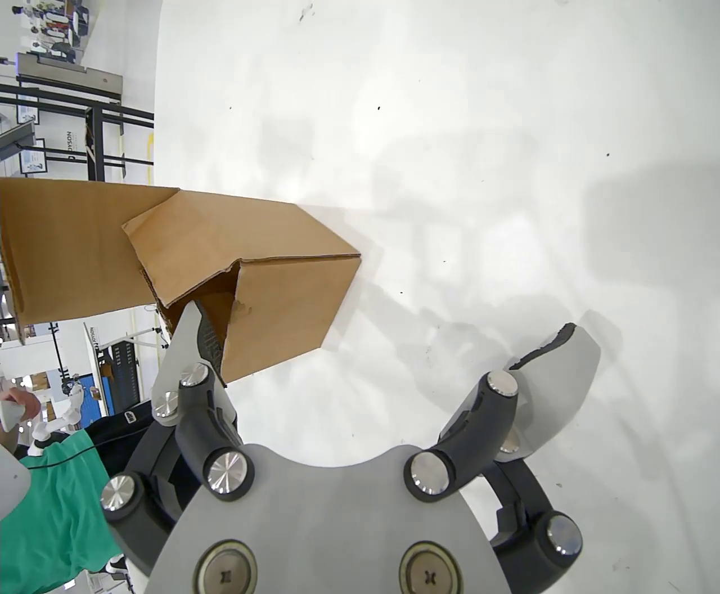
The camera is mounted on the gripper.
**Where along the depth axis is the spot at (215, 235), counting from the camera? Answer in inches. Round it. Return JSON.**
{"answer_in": 5}

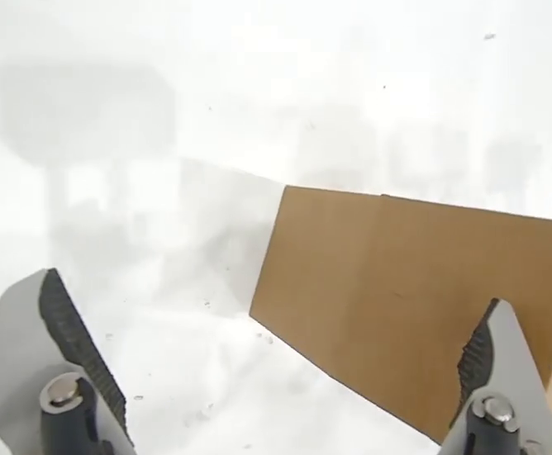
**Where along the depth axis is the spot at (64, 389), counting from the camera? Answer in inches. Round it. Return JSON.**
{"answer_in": 3}

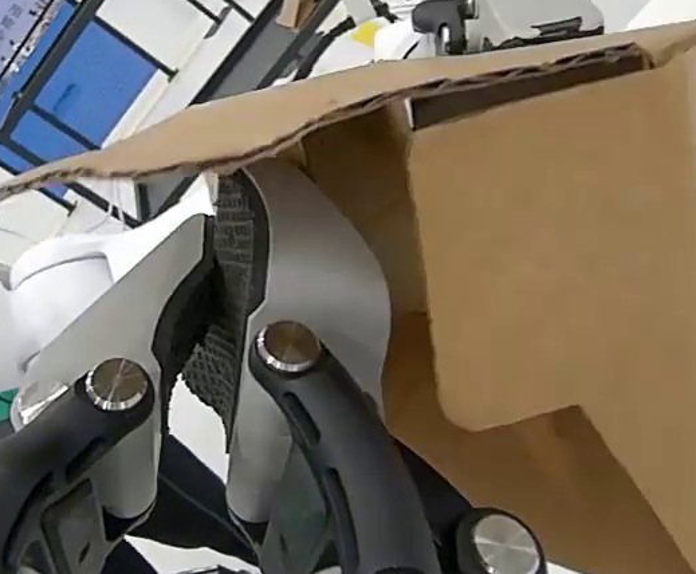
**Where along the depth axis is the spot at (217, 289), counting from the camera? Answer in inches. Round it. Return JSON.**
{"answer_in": 4}

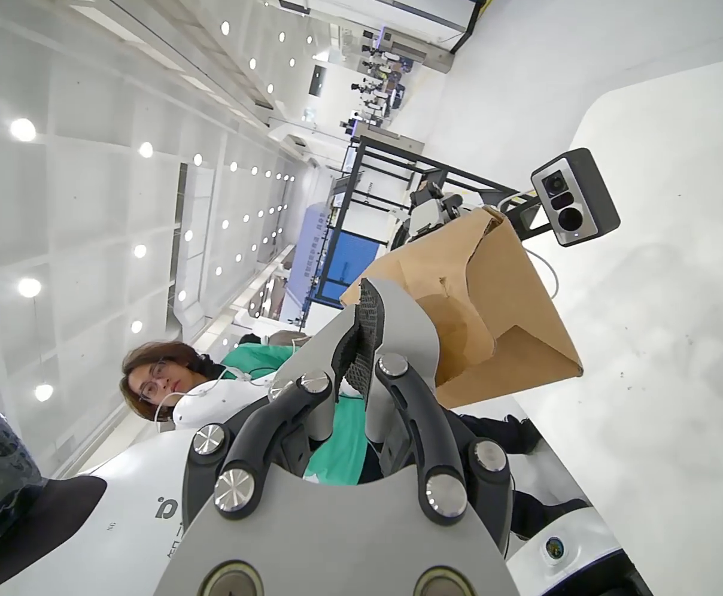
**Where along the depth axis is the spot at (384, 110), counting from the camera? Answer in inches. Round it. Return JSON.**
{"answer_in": 198}

